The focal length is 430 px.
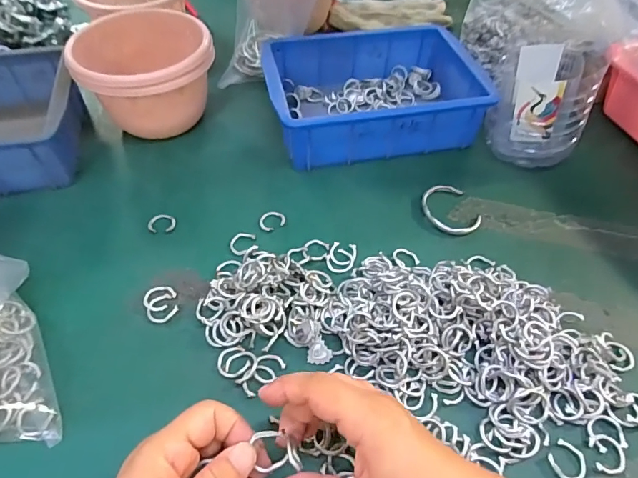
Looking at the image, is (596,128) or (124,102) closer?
(124,102)

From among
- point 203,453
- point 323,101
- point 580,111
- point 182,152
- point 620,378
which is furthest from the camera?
point 323,101

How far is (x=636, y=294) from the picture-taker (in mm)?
391

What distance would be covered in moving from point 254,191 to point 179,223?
0.09m

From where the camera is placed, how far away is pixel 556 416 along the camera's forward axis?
321 mm

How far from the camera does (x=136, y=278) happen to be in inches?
15.58

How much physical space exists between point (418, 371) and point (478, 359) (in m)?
0.05

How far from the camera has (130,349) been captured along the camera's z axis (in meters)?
0.35

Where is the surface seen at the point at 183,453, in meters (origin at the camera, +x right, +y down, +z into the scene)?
(-0.073, 0.116, 0.233)

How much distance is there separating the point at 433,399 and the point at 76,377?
0.900 feet

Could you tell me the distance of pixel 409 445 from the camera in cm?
22.5

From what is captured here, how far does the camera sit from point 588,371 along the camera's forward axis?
1.086 ft

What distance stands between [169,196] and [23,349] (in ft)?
0.64

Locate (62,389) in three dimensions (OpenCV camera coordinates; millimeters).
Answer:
(-194, 114, 329)

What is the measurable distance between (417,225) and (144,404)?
0.29 meters

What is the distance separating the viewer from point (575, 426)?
1.034ft

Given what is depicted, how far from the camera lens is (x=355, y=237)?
42.8cm

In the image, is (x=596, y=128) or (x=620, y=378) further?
(x=596, y=128)

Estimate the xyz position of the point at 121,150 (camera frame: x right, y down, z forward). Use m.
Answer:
(-0.233, -0.104, 0.512)

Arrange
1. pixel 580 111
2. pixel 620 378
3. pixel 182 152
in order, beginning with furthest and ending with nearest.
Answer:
pixel 182 152 > pixel 580 111 > pixel 620 378

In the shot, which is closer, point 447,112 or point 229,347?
point 229,347

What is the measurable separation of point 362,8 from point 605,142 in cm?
41.8

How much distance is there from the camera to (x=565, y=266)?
0.41m
